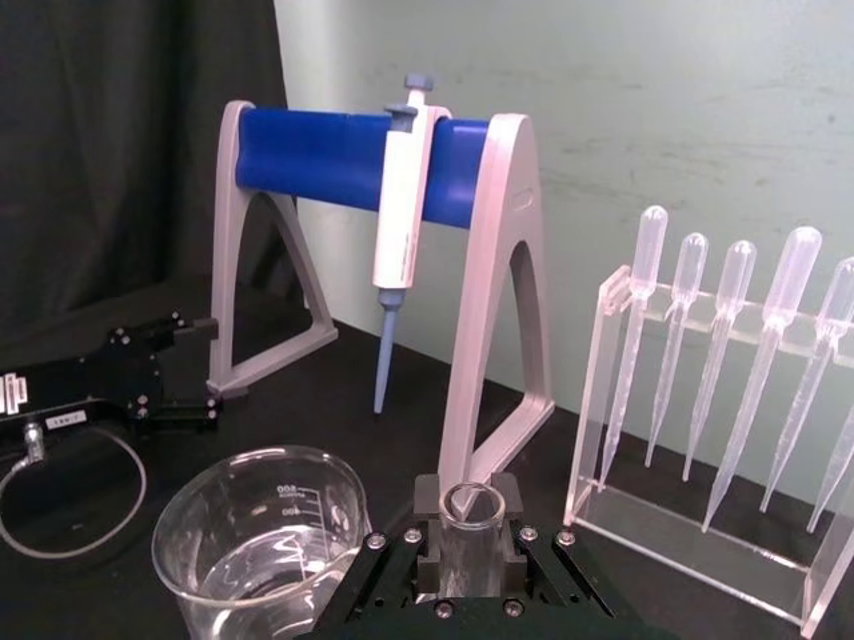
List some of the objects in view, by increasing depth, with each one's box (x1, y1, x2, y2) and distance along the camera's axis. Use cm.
1. plastic transfer pipette: [702, 227, 822, 532]; 24.7 cm
2. plastic transfer pipette: [682, 240, 757, 481]; 26.5 cm
3. white micropipette: [645, 233, 709, 467]; 28.2 cm
4. glass beaker: [152, 445, 370, 640]; 28.9 cm
5. plastic transfer pipette: [599, 207, 667, 491]; 30.0 cm
6. blue pipette stand: [208, 101, 554, 488]; 32.6 cm
7. clear acrylic rack: [564, 265, 854, 639]; 32.9 cm

